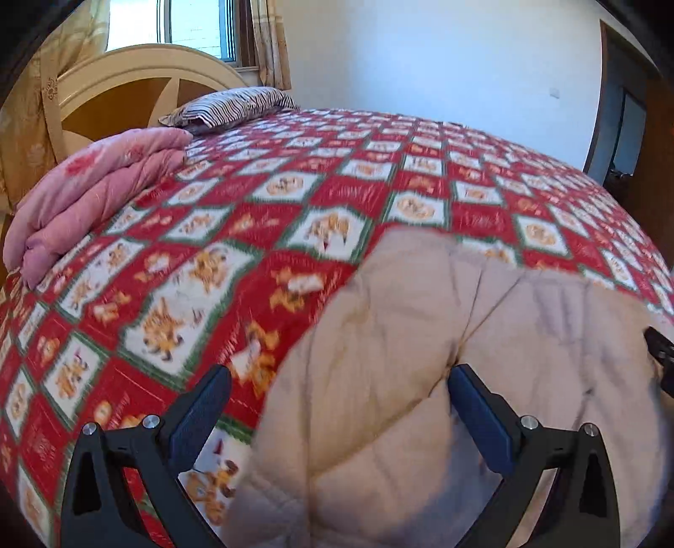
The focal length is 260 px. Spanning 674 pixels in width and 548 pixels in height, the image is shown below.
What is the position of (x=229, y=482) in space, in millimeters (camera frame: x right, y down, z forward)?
(-63, 109, 108)

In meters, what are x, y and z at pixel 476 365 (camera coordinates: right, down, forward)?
(0.069, 0.038, 0.114)

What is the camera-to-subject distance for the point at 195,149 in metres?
0.627

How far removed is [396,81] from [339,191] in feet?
5.669

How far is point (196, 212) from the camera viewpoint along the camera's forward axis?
0.328 m

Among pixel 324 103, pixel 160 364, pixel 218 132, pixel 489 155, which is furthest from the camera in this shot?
pixel 324 103

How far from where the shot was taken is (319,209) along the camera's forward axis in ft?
1.002

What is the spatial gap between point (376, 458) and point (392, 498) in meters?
0.019

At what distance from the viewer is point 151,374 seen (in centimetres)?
15.2

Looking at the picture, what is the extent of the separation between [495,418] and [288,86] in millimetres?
1973

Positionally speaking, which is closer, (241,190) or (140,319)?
(140,319)

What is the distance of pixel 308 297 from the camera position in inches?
8.21

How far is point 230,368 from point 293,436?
3.57 inches

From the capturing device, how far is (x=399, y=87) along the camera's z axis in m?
1.384

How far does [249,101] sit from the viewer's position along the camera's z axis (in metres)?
0.843

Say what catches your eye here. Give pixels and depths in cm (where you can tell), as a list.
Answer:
- headboard [127, 84]
- striped pillow [235, 106]: 78.5 cm
- large beige quilted garment [442, 358]: 11.7 cm
- folded pink quilt [96, 193]

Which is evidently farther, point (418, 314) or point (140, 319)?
point (140, 319)

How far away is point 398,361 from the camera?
0.117m
